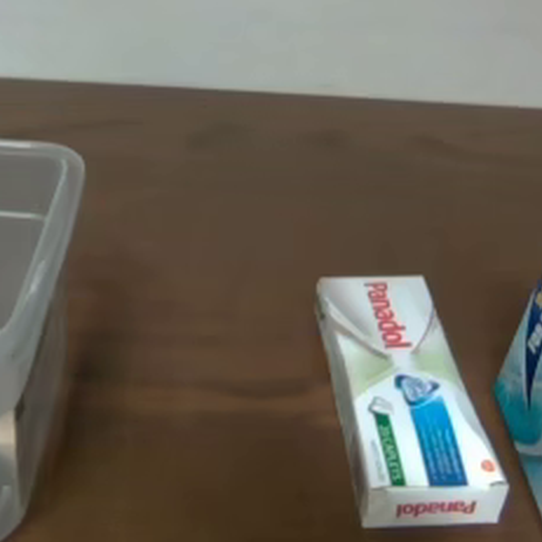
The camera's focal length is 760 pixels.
To grasp the white Panadol box at (430, 477), what opening width is needed?
Options: 2.8 centimetres | 5.0 centimetres | 8.8 centimetres
Answer:
5.0 centimetres
